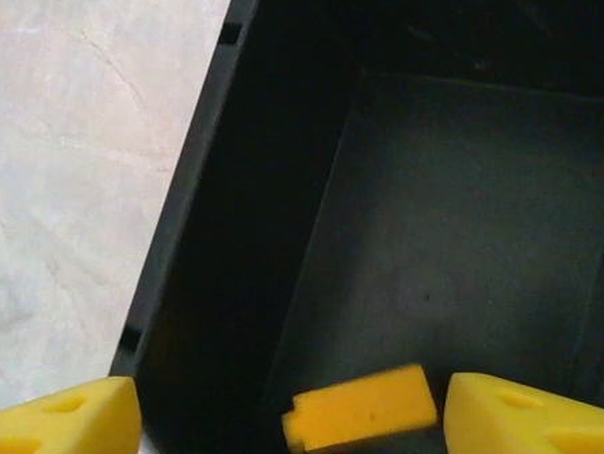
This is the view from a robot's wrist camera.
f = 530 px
> To get the black bin near column 195, row 216 centred in the shot as soon as possible, should the camera turn right or left?
left
> With the camera turning rightward, would whatever is at the centre of the current view leave the shot later or earlier than the black bin near column 195, row 216?
later
